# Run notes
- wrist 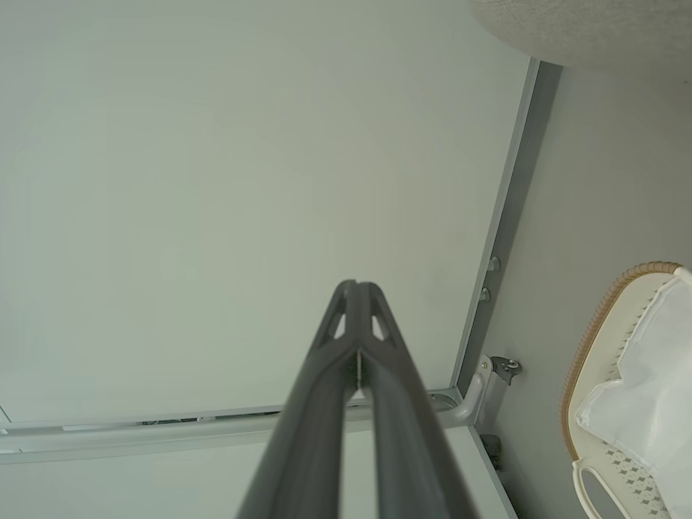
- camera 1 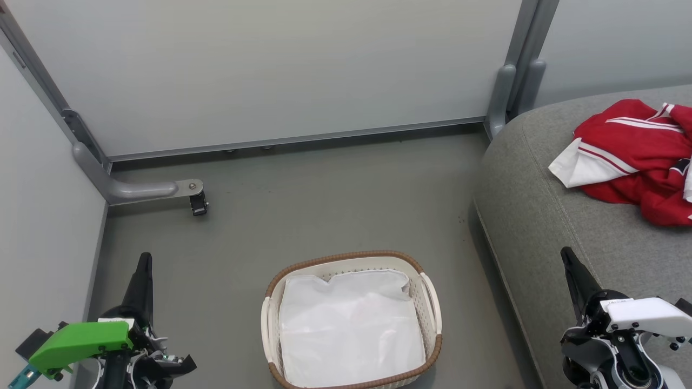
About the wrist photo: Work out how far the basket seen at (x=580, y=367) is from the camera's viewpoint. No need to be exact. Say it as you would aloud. forty-five centimetres
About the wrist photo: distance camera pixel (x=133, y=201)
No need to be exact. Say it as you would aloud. sixty-seven centimetres
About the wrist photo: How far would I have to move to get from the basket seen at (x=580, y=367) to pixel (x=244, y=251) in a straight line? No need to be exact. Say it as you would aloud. sixty centimetres
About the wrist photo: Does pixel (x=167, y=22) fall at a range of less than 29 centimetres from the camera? no
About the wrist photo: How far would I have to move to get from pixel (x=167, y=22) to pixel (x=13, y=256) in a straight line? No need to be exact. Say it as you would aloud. fifty-three centimetres
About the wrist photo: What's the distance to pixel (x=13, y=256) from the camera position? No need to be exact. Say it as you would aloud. sixty-eight centimetres
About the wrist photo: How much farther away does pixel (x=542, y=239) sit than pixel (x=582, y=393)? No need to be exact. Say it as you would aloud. twenty-seven centimetres
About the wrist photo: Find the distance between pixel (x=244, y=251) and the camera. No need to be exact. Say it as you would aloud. seventy-five centimetres
